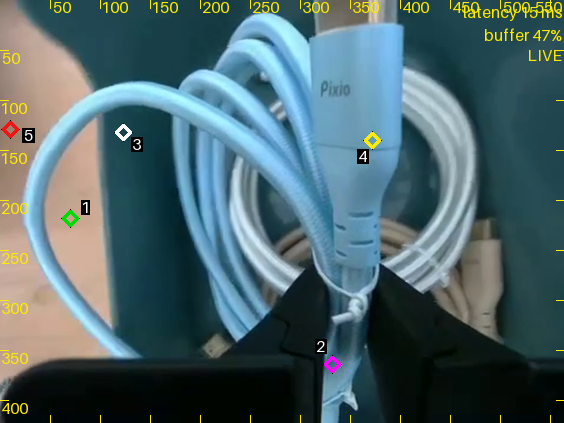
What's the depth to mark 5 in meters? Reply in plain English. From the viewpoint of this photo, mark 5 is 0.248 m away.
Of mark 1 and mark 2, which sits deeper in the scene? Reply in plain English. Given mark 1 and mark 2, the farther one from the lens is mark 1.
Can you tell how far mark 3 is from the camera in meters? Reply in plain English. The scene depth at mark 3 is 0.199 m.
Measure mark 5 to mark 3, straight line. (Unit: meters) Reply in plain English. The real-world distance between mark 5 and mark 3 is approximately 0.103 m.
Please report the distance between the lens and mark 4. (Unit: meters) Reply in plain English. In camera coordinates, mark 4 has a depth of 0.077 m.
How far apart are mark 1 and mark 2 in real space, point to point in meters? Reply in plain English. Mark 1 and mark 2 sit about 0.211 m from each other.
